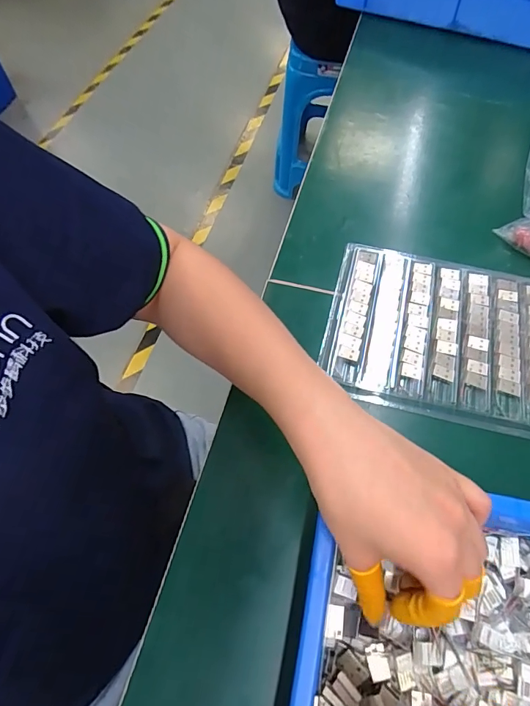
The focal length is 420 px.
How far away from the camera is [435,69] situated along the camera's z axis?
0.573m

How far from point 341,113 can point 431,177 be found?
20.8cm

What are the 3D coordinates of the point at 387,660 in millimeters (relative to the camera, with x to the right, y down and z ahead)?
(77, 188, 265)

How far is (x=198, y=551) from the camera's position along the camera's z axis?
31.5 centimetres

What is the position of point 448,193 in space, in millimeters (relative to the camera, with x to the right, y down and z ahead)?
(217, -188, 460)

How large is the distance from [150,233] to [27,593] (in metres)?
0.226

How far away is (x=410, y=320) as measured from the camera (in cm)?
37.9

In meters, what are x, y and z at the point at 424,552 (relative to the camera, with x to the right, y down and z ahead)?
(0.079, 0.097, 0.205)

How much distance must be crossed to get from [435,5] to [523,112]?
0.851ft

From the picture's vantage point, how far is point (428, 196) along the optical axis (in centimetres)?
46.4

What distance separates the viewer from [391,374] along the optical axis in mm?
356

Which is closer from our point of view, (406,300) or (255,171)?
(406,300)

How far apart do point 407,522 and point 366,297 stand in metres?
0.232

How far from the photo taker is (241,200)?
1.977 metres

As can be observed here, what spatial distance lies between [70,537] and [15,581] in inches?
1.67

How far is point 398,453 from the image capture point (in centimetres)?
23.0

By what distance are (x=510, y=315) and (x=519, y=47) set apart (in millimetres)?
522

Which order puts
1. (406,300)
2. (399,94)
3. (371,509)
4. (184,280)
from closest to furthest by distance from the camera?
1. (371,509)
2. (184,280)
3. (406,300)
4. (399,94)

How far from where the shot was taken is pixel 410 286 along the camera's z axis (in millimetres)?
394

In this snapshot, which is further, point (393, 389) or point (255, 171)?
point (255, 171)

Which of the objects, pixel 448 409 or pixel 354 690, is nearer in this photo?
pixel 354 690

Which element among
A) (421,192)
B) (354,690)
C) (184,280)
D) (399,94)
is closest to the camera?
(354,690)

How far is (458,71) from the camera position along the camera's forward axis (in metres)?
0.568
